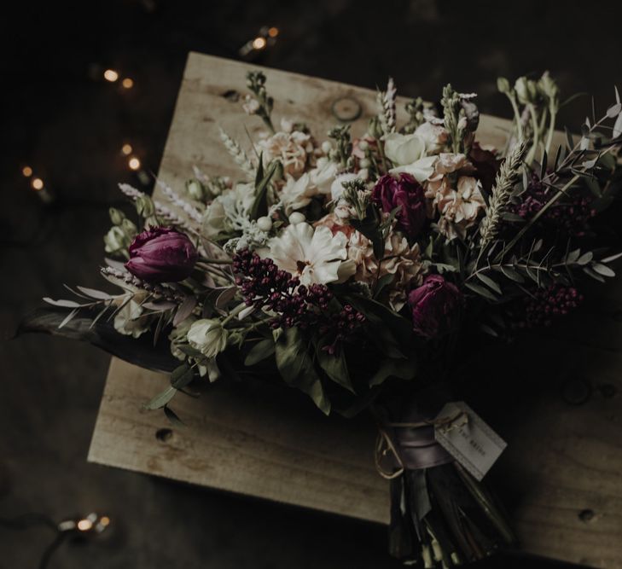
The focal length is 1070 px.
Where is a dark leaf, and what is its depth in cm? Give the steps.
Pixel: (101, 339)
Edge pixels: (26, 316), (177, 362)
Size in the image = sqrt((177 - 26)^2 + (362 - 316)^2) = 158 px
Physical size: about 13.1 cm
Distance = focal length * physical size / size in the image = 1070 * 13.1 / 158 = 88.7 cm
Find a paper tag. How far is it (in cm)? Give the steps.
Pixel: (467, 438)
Edge pixels: (442, 409), (491, 465)
Size in the image = sqrt((491 - 442)^2 + (465 - 409)^2) = 74 px
Physical size: about 6.5 cm
Distance = focal length * physical size / size in the image = 1070 * 6.5 / 74 = 94.0 cm
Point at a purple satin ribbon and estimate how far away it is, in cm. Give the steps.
Pixel: (419, 444)
Edge pixels: (400, 421), (437, 466)
Size in the image = sqrt((437 - 400)^2 + (466 - 421)^2) = 58 px
Physical size: about 5.0 cm
Distance = focal length * physical size / size in the image = 1070 * 5.0 / 58 = 92.2 cm
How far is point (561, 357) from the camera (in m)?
1.00
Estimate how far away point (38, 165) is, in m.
1.34
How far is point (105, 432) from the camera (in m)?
1.00
